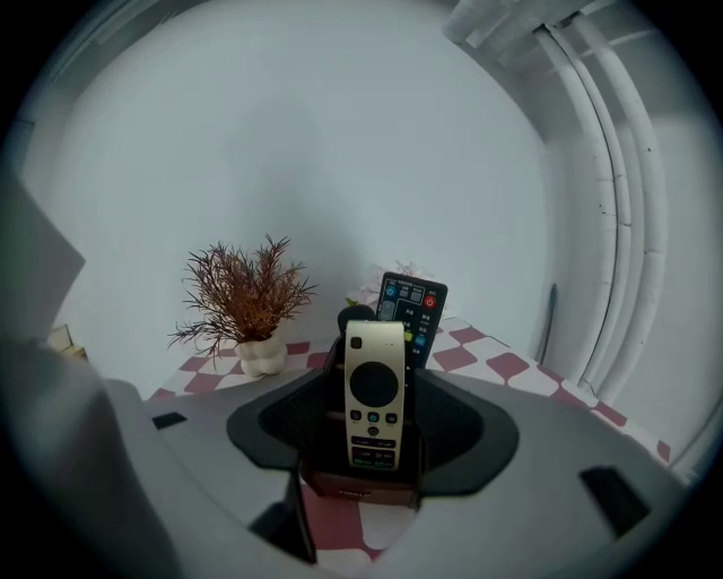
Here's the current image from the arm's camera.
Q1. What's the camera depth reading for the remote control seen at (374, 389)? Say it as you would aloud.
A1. nine centimetres

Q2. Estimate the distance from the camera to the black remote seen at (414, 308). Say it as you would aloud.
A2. twelve centimetres

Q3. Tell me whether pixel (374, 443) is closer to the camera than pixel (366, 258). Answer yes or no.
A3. yes

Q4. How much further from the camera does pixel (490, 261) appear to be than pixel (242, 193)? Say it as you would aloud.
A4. seventeen centimetres

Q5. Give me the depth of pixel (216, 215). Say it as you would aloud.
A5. thirty-one centimetres

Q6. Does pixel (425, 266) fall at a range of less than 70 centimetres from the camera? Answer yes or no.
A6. yes

